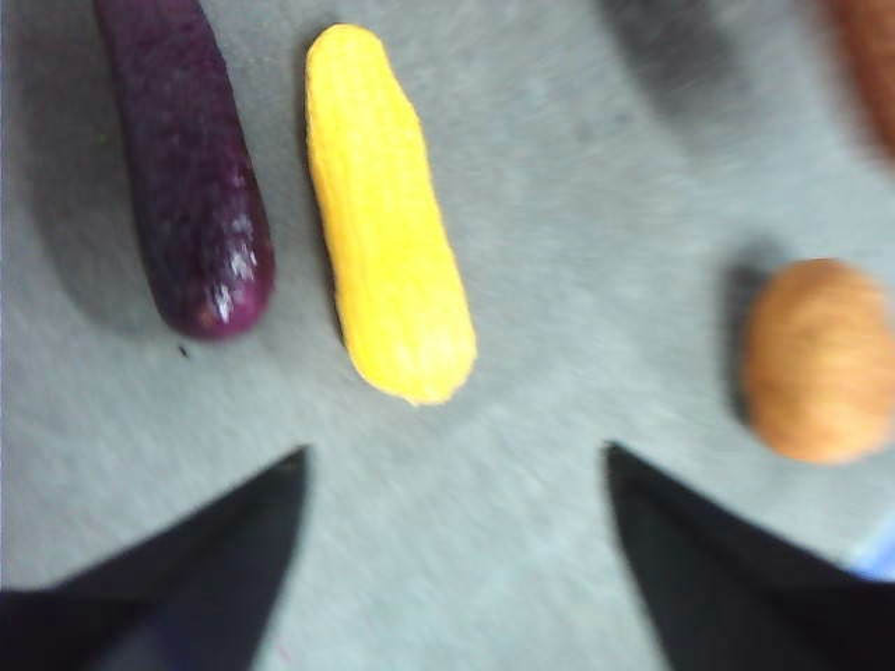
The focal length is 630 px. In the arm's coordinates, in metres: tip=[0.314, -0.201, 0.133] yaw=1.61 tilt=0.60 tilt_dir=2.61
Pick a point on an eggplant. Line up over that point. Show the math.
Eggplant: at (189, 169)
Going straight down, the gripper lands at: (351, 448)
Offset right in the picture: about -0.060 m
Offset up in the picture: about 0.088 m
Picture right, in the arm's axes = (cos(yaw), sin(yaw)) = (cos(1.61), sin(1.61)) = (-0.039, 0.999)
Picture up, in the arm's axes = (-sin(yaw), cos(yaw)) = (-0.999, -0.039)
Move = offset right * picture right + offset up * picture up = -0.060 * (-0.039, 0.999) + 0.088 * (-0.999, -0.039) = (-0.086, -0.063) m
Target = tip + move = (0.314, -0.201) + (-0.086, -0.063) = (0.228, -0.264) m
Distance to move = sqrt((-0.086)^2 + (-0.063)^2) = 0.107 m
Lined up before moving (within 0.02 m)? 0.107 >= 0.02, so no
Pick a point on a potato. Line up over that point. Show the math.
Potato: at (820, 359)
Going straight down, the gripper lands at: (351, 448)
Offset right in the picture: about 0.192 m
Offset up in the picture: about 0.035 m
Picture right, in the arm's axes = (cos(yaw), sin(yaw)) = (cos(1.61), sin(1.61)) = (-0.039, 0.999)
Picture up, in the arm's axes = (-sin(yaw), cos(yaw)) = (-0.999, -0.039)
Move = offset right * picture right + offset up * picture up = 0.192 * (-0.039, 0.999) + 0.035 * (-0.999, -0.039) = (-0.042, 0.190) m
Target = tip + move = (0.314, -0.201) + (-0.042, 0.190) = (0.272, -0.011) m
Distance to move = sqrt((-0.042)^2 + 0.190^2) = 0.195 m
Lined up before moving (within 0.02 m)? 0.195 >= 0.02, so no
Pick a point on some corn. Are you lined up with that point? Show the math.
Corn: at (388, 217)
Going straight down, the gripper lands at: (351, 448)
Offset right in the picture: about 0.005 m
Offset up in the picture: about 0.081 m
Picture right, in the arm's axes = (cos(yaw), sin(yaw)) = (cos(1.61), sin(1.61)) = (-0.039, 0.999)
Picture up, in the arm's axes = (-sin(yaw), cos(yaw)) = (-0.999, -0.039)
Move = offset right * picture right + offset up * picture up = 0.005 * (-0.039, 0.999) + 0.081 * (-0.999, -0.039) = (-0.081, 0.002) m
Target = tip + move = (0.314, -0.201) + (-0.081, 0.002) = (0.233, -0.199) m
Distance to move = sqrt((-0.081)^2 + 0.002^2) = 0.081 m
Lined up (within 0.02 m)? 0.081 >= 0.02, so no
